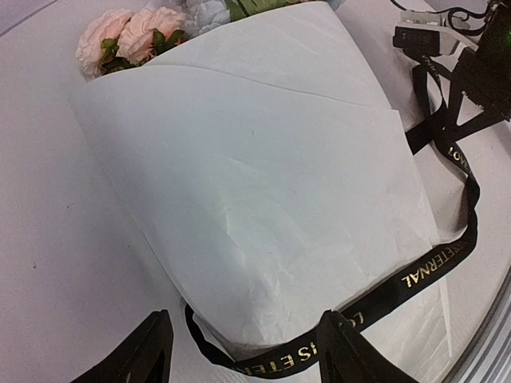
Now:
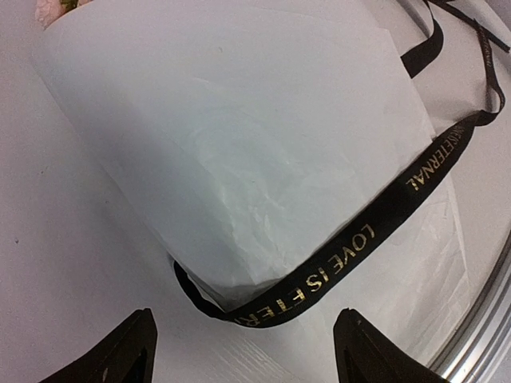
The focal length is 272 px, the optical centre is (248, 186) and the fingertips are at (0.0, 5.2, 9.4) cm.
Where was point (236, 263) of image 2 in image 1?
[248, 318]
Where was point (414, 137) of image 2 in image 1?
[411, 213]
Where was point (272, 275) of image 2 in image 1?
[278, 330]
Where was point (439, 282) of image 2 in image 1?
[422, 341]
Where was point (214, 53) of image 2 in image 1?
[246, 135]
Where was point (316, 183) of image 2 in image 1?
[322, 256]
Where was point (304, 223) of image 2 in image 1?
[307, 287]
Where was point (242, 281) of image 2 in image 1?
[251, 333]
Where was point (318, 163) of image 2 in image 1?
[325, 239]
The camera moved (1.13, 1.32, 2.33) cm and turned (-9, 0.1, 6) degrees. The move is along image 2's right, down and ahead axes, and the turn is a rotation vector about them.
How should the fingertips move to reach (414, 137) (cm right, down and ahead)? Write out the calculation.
In image 1: (411, 213)
Lens distortion: too large to triangulate
Depth by eye ≈ 16.6 cm
Right of the camera ≈ 11.8 cm
Down from the camera ≈ -3.5 cm
Offset = (right, down, depth) - fingertips = (11.8, -3.5, 16.6) - (0.0, 5.2, 9.4) = (11.8, -8.7, 7.2) cm
Is that point where the fingertips would close? no
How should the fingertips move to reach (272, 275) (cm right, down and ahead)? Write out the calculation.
In image 1: (278, 330)
Lens distortion: too large to triangulate
Depth by eye ≈ 14.9 cm
Right of the camera ≈ 1.4 cm
Down from the camera ≈ 5.1 cm
Offset = (right, down, depth) - fingertips = (1.4, 5.1, 14.9) - (0.0, 5.2, 9.4) = (1.4, -0.1, 5.5) cm
Is that point where the fingertips would close? no
